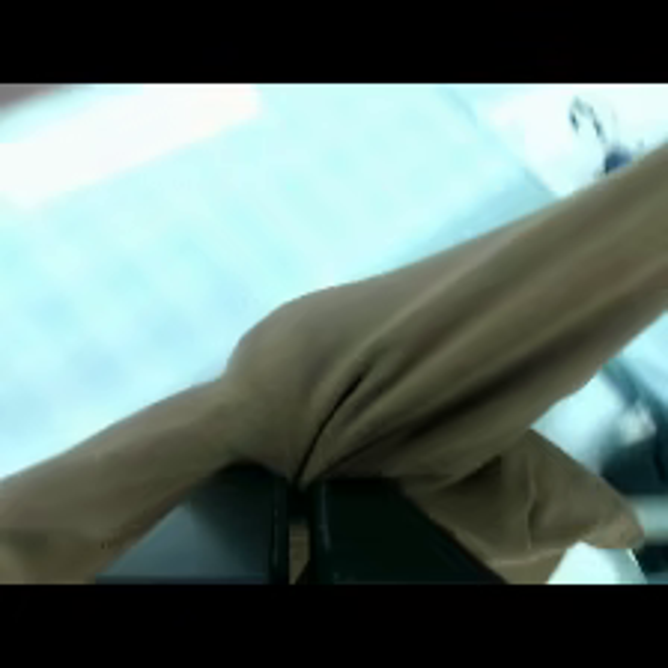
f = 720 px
How far away does pixel (x=28, y=442) sit from the point where this was shot (inches)?
Depth: 23.6 in.
How far away does pixel (x=34, y=410) sit from the point where this was shot (inches)?
Depth: 24.2 in.
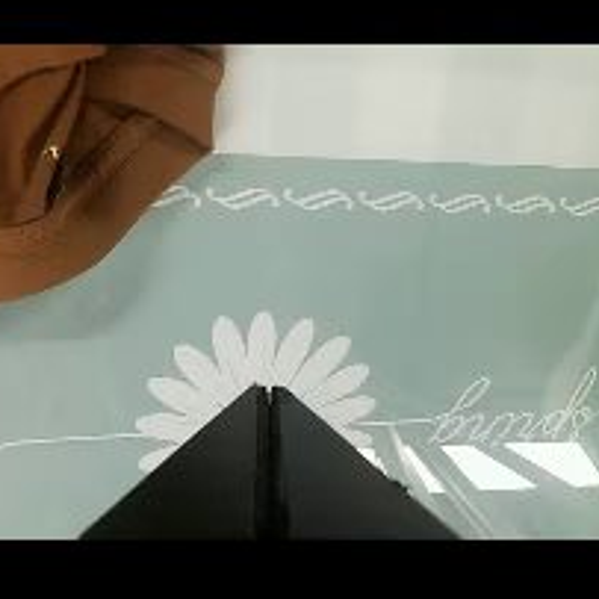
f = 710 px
How far away does pixel (x=340, y=95) sit from the point where this was shot (inches)?
Depth: 12.1 in.
How far away does pixel (x=352, y=405) sit from the point where this was shot (inches)?
Depth: 14.0 in.
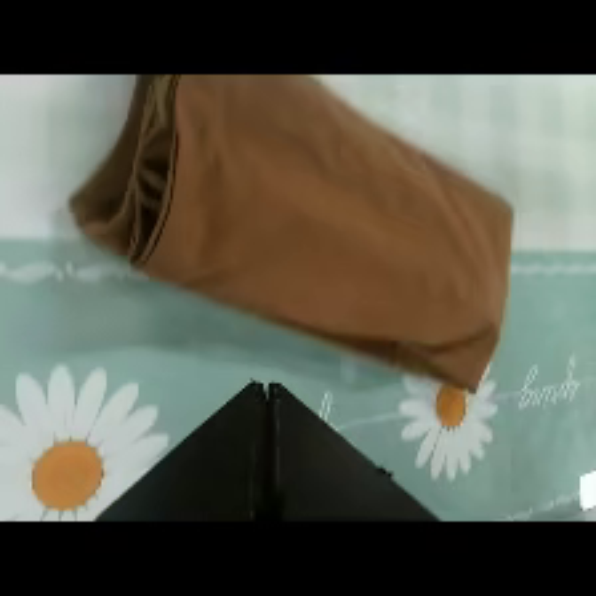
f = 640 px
How far away does pixel (x=142, y=301) sit from the point where this was shot (inches)?
Depth: 14.7 in.
How far away does pixel (x=371, y=368) sit from the point where this was shot (inches)?
Depth: 18.6 in.
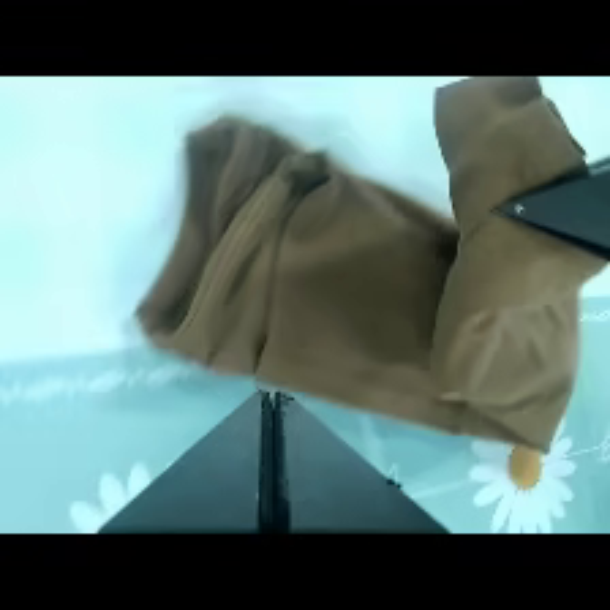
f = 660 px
How far away does pixel (x=314, y=311) sit from the point where this was shot (inches)?
Depth: 17.5 in.
How far away does pixel (x=91, y=437) sit from the point where this was shot (inches)?
Depth: 14.7 in.
